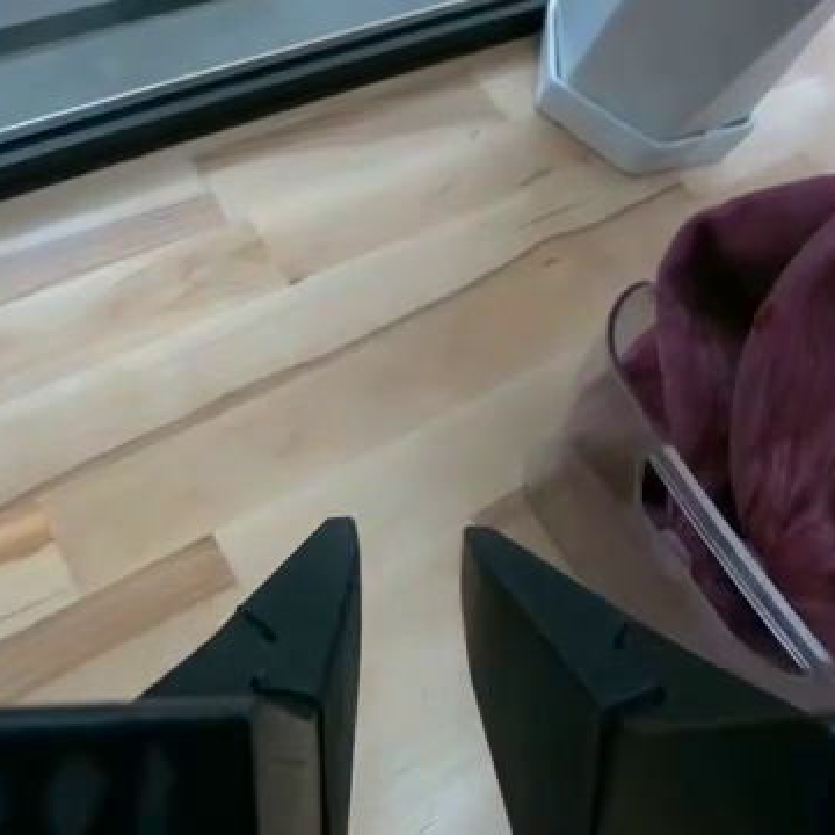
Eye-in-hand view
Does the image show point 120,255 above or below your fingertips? above
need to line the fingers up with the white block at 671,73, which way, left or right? right
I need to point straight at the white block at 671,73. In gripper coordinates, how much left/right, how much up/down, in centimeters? right by 14.3 / up by 9.2
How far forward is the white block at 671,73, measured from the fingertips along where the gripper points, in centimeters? 30.2
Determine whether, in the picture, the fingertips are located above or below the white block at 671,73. below
